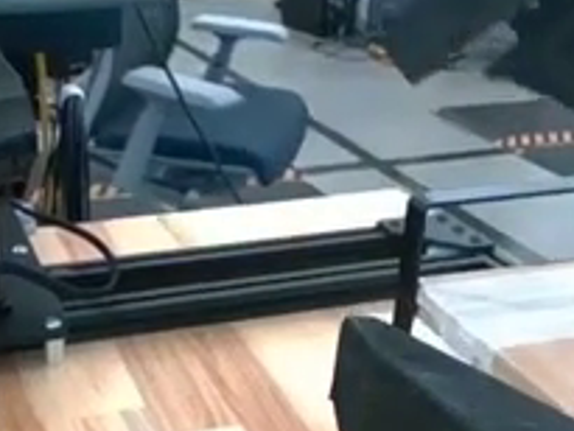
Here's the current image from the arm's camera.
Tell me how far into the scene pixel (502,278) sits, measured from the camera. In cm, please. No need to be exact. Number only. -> 36
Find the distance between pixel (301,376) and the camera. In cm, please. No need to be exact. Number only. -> 55
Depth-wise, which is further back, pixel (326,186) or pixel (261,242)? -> pixel (326,186)
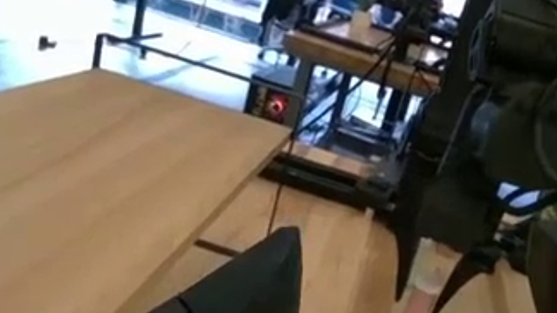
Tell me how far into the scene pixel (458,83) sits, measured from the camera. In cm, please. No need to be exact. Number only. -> 67
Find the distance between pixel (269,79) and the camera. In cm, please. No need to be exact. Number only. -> 273
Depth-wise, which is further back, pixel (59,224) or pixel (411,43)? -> pixel (411,43)
